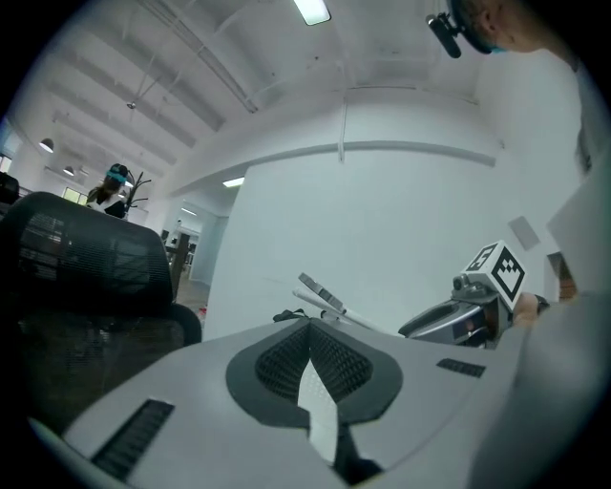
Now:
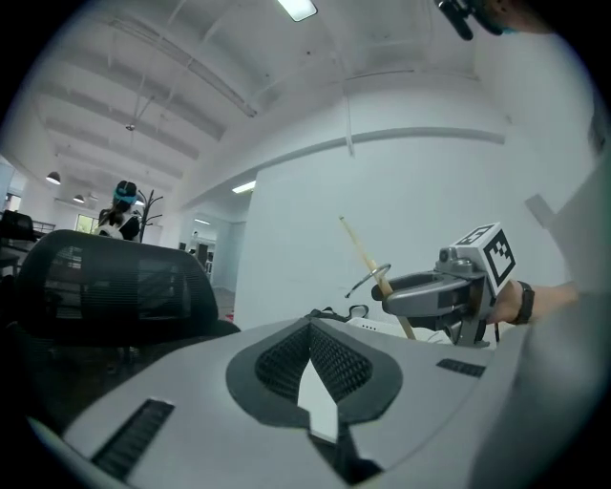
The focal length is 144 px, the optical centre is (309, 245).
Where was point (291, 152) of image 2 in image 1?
[283, 152]
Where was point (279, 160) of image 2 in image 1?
[270, 159]
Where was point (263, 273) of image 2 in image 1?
[239, 270]
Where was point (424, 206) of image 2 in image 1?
[405, 220]
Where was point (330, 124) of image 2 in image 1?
[326, 130]
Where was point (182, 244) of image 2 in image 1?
[165, 232]
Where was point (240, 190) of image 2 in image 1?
[230, 184]
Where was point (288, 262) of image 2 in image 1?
[266, 261]
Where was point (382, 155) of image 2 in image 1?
[371, 166]
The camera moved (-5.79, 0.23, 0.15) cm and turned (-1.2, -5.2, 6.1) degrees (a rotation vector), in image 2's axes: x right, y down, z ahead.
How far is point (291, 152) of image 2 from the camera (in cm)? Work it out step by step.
Same point in image 1: (283, 152)
Lens distortion: too large to triangulate
Depth ≈ 125.1 cm
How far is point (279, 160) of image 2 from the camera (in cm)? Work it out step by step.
Same point in image 1: (270, 159)
Lens distortion: too large to triangulate
Depth ≈ 137.5 cm
